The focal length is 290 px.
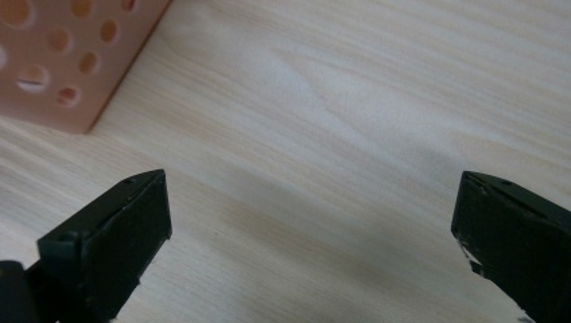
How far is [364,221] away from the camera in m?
0.122

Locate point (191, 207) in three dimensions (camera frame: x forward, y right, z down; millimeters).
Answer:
(125, -40, 20)

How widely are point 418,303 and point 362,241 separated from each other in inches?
1.25

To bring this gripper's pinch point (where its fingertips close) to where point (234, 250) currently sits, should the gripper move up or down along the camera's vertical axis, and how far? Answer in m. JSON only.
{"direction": "down", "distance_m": 0.031}

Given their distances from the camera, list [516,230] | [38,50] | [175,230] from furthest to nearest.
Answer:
[175,230], [38,50], [516,230]

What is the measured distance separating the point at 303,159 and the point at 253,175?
0.074ft

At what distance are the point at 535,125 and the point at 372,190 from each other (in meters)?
0.076

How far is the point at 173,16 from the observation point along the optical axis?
0.141 m

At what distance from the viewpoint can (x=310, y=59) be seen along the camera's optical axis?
135 mm

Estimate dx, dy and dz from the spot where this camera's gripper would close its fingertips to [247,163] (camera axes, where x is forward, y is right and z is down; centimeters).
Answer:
(1.5, -2.5, -0.6)

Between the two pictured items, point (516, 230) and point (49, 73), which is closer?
point (516, 230)

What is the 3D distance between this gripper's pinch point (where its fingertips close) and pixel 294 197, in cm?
1.6

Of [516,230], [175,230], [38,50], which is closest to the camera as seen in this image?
[516,230]

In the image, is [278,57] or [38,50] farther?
[278,57]

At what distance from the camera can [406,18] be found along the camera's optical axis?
13.7cm

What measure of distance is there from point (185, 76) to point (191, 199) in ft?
0.189

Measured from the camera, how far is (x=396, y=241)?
120 millimetres

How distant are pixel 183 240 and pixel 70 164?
2.48 inches

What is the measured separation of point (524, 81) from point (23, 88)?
7.68 inches

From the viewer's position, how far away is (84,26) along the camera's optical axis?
0.104 meters

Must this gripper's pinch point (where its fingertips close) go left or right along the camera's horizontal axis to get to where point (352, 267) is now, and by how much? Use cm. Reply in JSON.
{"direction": "right", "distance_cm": 1.8}

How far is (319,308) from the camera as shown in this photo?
0.117 metres

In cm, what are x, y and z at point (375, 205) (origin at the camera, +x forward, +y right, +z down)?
(12.2, 3.8, 1.8)

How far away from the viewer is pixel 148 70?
0.449 feet

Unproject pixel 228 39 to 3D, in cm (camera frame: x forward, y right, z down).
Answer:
(13.8, -2.7, -5.8)

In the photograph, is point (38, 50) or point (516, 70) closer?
point (38, 50)

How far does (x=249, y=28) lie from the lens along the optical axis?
0.455ft
